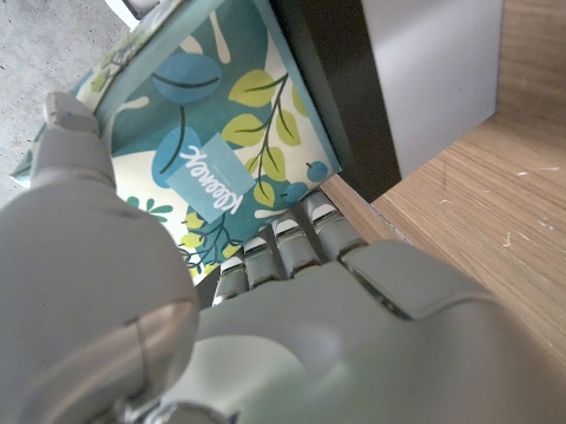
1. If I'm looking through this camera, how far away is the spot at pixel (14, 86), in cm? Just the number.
65
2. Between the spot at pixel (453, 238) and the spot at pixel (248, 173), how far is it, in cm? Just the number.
26
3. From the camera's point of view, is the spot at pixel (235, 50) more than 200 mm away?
no
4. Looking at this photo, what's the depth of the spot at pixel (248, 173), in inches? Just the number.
5
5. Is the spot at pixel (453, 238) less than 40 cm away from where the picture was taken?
yes
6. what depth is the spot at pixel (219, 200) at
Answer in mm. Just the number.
115
